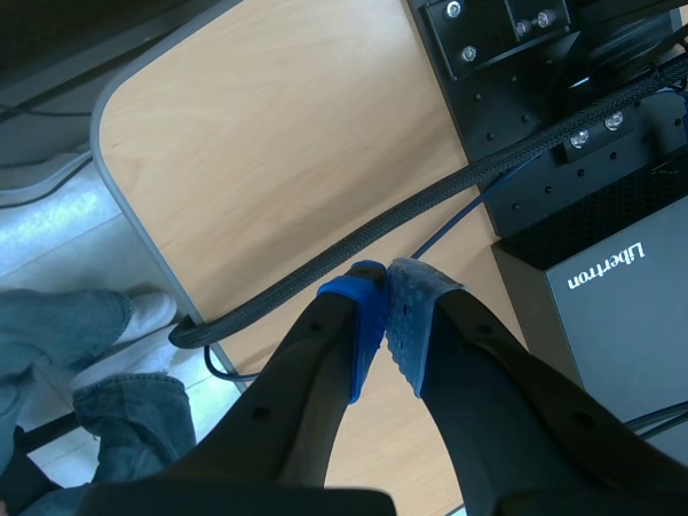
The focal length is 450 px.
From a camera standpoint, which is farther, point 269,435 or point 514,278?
point 514,278

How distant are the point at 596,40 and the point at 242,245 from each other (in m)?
0.261

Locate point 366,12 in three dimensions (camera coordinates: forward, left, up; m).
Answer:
(0.300, -0.015, 0.165)

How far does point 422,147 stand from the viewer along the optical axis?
0.329m

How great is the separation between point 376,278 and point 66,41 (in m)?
0.450

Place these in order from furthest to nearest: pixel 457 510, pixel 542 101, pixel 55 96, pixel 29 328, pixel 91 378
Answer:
pixel 91 378 > pixel 29 328 > pixel 55 96 > pixel 457 510 > pixel 542 101

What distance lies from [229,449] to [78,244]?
1.009 m

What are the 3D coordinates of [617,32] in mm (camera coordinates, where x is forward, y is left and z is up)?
(257, -158, 130)

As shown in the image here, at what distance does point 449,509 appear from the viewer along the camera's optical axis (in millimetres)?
419

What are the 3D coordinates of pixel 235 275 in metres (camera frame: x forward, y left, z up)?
(0.330, 0.080, -0.013)

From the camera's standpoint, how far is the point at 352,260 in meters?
0.341

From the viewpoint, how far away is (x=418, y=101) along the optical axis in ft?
1.052

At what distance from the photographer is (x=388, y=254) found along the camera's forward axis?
345 millimetres

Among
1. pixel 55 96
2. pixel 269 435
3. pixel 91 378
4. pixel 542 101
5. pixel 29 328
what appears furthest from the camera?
pixel 91 378

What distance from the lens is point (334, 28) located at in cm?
29.9

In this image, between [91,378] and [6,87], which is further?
[91,378]

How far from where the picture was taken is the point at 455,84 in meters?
0.316

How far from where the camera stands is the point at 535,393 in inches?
2.81

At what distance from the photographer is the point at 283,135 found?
0.311 meters

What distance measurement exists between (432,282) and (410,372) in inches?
0.98

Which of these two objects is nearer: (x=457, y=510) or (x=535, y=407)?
(x=535, y=407)

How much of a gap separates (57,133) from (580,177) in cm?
69.3

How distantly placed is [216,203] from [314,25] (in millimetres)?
136
